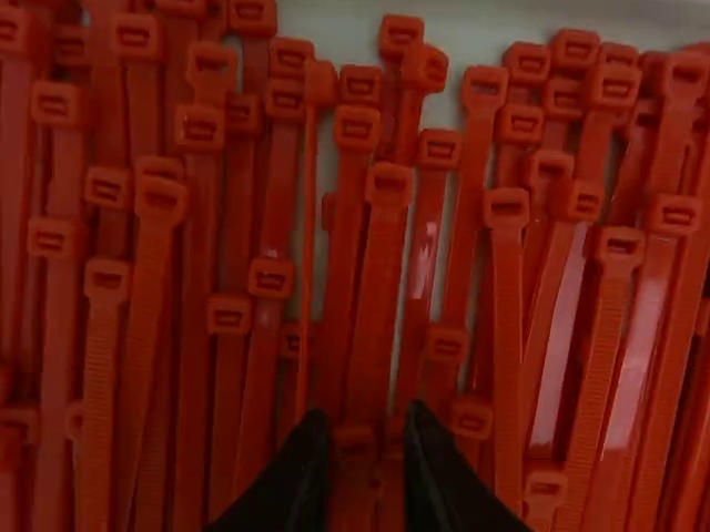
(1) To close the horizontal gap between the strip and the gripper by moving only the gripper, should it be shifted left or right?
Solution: Left.
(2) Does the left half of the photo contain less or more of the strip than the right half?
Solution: More.
